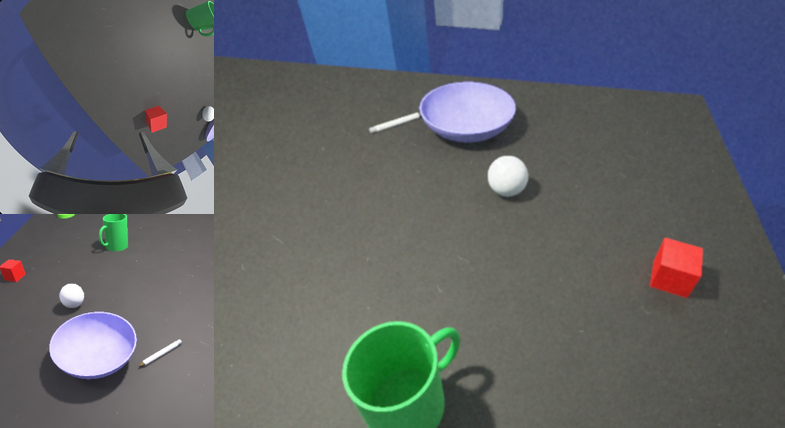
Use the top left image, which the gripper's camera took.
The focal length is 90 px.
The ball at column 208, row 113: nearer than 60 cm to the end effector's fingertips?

yep

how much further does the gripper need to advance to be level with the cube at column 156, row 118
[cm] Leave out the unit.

10.3

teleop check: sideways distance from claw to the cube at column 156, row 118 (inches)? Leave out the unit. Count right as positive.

+4.9

